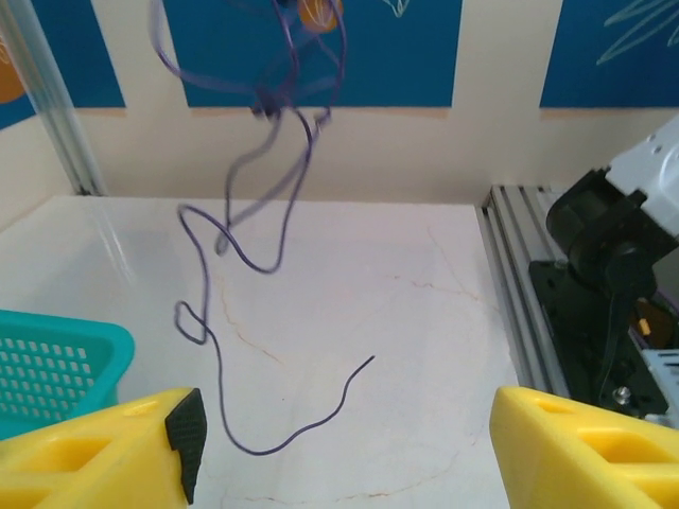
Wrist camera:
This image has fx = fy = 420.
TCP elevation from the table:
23 centimeters
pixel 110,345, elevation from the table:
10 centimeters
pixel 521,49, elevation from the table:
20 centimeters
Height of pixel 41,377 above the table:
6 centimeters
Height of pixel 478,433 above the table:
0 centimeters
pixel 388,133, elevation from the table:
8 centimeters
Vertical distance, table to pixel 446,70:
18 centimeters
